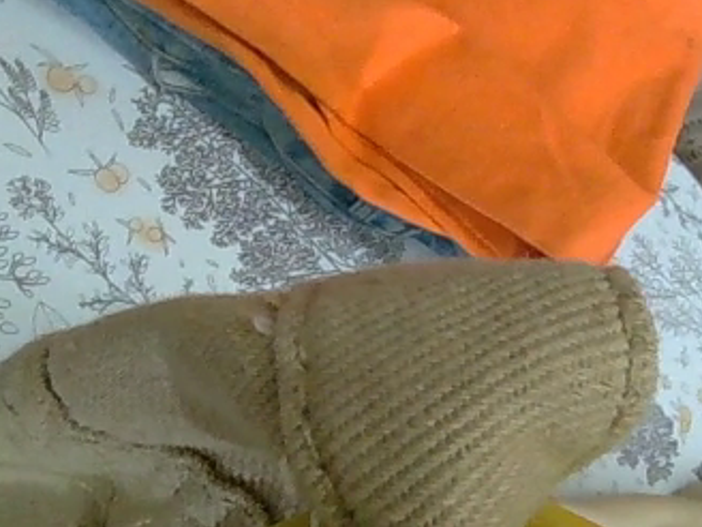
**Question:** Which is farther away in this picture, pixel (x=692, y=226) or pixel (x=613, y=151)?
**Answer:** pixel (x=692, y=226)

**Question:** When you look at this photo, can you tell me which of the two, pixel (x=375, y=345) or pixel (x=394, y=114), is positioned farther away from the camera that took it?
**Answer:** pixel (x=394, y=114)

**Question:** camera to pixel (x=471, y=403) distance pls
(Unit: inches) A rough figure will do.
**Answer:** 3

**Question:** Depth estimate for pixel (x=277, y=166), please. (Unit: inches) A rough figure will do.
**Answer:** 16

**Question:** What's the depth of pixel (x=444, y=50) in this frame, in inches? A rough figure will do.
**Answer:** 15

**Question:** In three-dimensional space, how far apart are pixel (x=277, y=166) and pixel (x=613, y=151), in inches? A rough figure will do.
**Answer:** 7

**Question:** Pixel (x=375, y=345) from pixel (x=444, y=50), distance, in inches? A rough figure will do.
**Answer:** 13

